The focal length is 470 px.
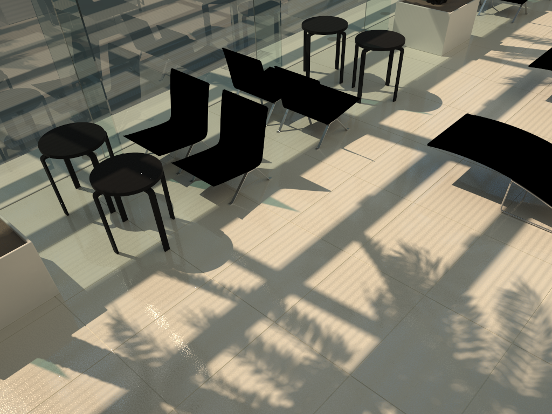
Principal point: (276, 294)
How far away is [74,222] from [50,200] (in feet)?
1.93

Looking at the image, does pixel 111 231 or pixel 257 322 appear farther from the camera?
pixel 111 231

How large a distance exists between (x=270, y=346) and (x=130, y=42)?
4.12m

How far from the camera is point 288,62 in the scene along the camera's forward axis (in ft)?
25.3

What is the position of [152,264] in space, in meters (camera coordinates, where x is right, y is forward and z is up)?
(-1.23, 4.68, 0.29)

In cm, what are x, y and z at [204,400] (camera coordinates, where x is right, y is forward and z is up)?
(-56, 363, -82)

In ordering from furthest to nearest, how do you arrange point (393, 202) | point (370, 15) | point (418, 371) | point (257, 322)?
1. point (370, 15)
2. point (393, 202)
3. point (257, 322)
4. point (418, 371)

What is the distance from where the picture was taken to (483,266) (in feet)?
14.8

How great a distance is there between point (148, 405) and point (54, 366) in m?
0.94

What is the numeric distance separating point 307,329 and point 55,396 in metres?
2.11

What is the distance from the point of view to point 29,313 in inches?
169

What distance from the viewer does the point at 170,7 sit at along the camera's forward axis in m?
5.72

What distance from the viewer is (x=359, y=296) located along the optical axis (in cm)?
430

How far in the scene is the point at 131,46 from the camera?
5591 mm

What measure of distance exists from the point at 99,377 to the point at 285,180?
3097mm

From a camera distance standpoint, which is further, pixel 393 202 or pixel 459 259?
pixel 393 202

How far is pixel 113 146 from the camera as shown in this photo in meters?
5.69

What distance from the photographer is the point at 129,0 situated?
5.31m

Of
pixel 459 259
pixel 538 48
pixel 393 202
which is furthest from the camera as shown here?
pixel 538 48

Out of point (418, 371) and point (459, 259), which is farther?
point (459, 259)

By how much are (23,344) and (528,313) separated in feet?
14.4

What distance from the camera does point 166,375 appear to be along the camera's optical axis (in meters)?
3.79

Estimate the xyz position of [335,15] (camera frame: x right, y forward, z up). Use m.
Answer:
(1.00, 7.99, 4.74)
